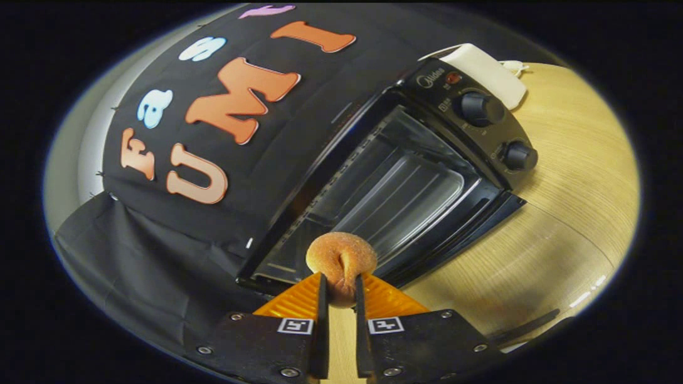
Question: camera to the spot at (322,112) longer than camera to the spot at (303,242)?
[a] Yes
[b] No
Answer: [a]

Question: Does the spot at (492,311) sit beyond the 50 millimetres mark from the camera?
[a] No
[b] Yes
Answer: [b]

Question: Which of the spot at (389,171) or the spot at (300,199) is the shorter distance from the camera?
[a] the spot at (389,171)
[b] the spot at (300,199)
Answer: [b]

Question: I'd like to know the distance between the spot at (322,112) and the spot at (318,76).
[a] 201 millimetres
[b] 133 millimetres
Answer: [b]

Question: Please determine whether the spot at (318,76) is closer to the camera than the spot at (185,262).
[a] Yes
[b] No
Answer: [a]

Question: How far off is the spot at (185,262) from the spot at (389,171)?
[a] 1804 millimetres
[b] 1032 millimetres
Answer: [b]

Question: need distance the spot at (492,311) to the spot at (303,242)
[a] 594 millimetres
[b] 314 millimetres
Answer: [b]

